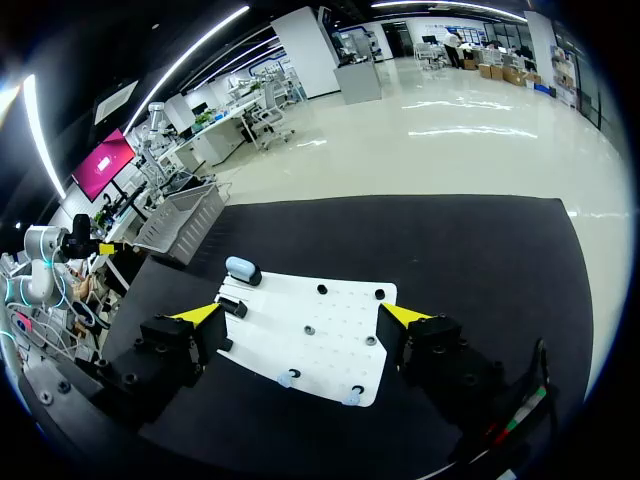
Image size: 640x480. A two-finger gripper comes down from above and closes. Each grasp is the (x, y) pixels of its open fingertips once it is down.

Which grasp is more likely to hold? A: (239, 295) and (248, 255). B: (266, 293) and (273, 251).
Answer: A

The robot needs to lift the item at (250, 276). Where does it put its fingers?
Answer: [[236, 289], [255, 259]]

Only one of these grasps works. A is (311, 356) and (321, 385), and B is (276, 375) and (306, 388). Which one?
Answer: B

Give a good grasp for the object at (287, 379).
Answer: [[277, 374], [306, 380]]

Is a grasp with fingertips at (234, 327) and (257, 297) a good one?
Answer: Yes

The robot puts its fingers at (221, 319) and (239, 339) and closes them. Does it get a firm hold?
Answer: No

